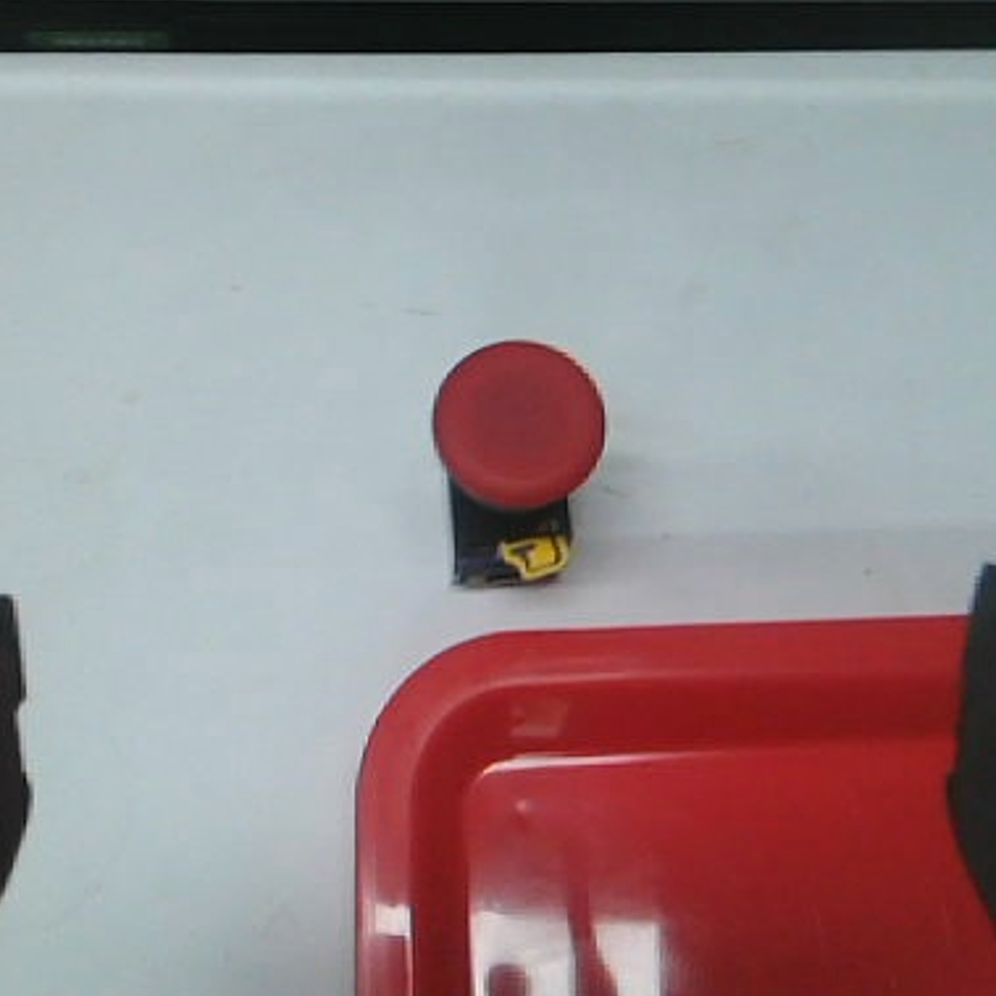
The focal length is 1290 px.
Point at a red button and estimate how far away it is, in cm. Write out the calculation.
Position in the image: (521, 416)
Opposite edges: (434, 425), (603, 425)
Size in the image = 603 - 434 = 169 px
Real size ≈ 3.7 cm
Depth = focal length * real size / size in the image = 1290 * 3.7 / 169 = 28.2 cm
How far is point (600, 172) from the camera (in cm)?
40.2
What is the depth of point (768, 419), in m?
0.367
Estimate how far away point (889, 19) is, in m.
0.426
